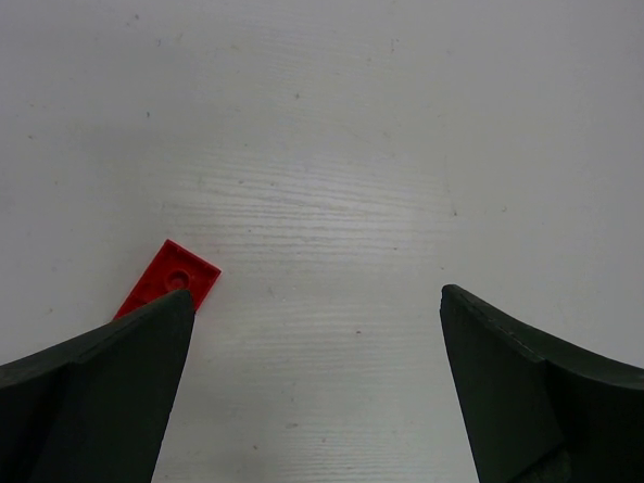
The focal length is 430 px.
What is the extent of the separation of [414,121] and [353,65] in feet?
0.172

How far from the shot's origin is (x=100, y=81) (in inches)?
9.40

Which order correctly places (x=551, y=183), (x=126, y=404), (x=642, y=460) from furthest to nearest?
(x=551, y=183) → (x=126, y=404) → (x=642, y=460)

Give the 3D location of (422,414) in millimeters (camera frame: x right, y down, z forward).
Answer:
(61, 104, 255)

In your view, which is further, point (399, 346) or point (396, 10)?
point (396, 10)

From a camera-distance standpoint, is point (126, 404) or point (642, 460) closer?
point (642, 460)

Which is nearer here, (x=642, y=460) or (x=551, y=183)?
(x=642, y=460)

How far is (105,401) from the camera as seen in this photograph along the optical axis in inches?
3.66

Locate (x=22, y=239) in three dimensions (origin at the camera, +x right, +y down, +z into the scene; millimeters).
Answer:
(-154, -1, 222)

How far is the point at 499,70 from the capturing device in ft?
0.971

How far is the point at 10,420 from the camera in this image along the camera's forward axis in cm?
6.6

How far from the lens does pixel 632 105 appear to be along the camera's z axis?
31.9cm

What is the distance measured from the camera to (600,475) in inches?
2.48

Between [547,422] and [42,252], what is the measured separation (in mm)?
238

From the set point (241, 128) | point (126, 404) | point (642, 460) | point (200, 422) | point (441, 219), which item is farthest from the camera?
point (441, 219)

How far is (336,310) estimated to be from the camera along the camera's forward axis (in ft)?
0.825

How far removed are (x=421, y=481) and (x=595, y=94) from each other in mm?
296

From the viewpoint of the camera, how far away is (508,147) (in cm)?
29.0

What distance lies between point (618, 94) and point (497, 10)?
0.374ft

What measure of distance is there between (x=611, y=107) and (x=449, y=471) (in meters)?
0.284

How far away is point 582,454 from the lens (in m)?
0.064

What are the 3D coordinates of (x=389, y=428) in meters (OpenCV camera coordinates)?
(0.040, 0.110, 0.250)

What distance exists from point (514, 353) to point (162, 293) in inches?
6.81
